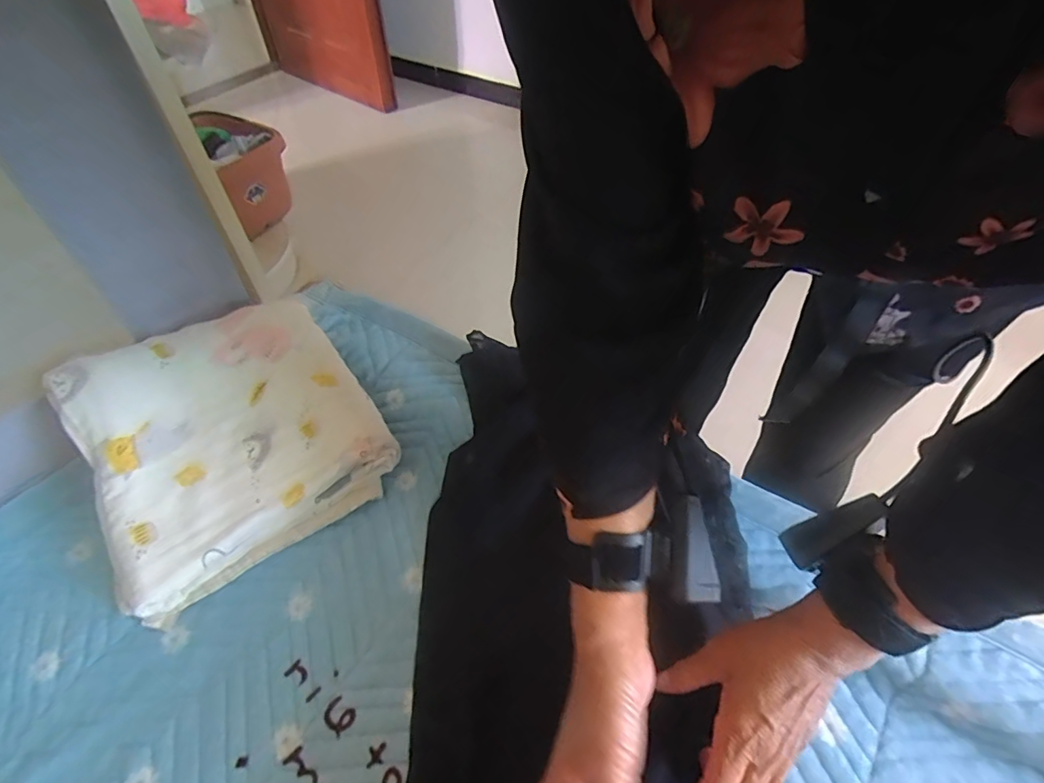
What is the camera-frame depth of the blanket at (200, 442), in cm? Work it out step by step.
Edges: (98, 521), (387, 424)
Real span across the view: about 30.7 cm
Span in pixels = sqrt((387 - 98)^2 + (521 - 424)^2) = 305 px
Focal length: about 500 px
Depth = focal length * real span / span in pixels = 500 * 30.7 / 305 = 50.3 cm
